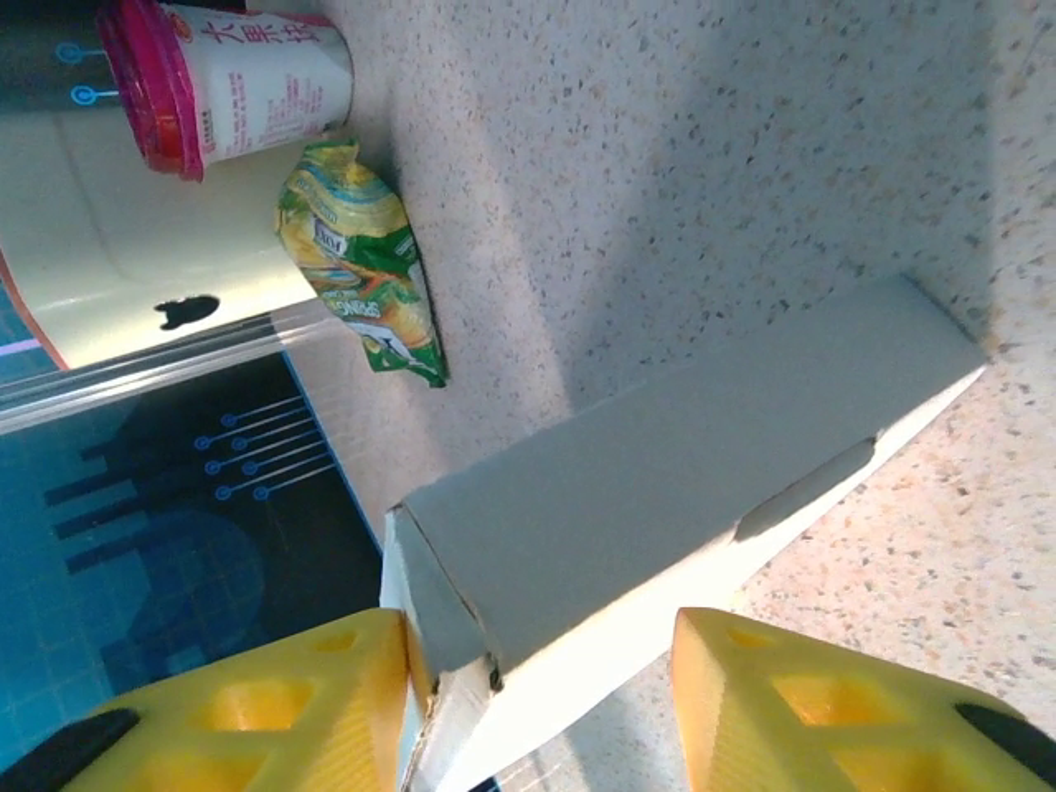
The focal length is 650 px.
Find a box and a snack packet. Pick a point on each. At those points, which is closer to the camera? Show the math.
Box: pixel (540, 570), depth ≈ 8.6 cm
Snack packet: pixel (342, 226), depth ≈ 34.0 cm
Depths: 8.6 < 34.0
Answer: box
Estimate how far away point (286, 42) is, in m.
0.343
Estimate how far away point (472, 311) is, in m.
0.344
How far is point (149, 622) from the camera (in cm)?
69.5
